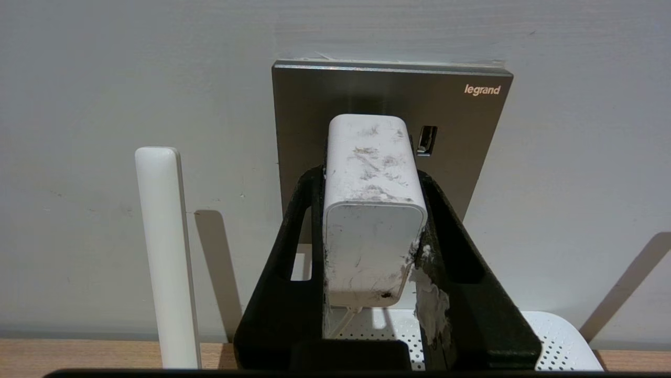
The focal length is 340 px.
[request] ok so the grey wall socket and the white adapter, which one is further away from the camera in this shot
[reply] the grey wall socket
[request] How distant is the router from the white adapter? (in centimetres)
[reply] approximately 18.1 centimetres
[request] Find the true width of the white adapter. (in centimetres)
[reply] approximately 3.0 centimetres
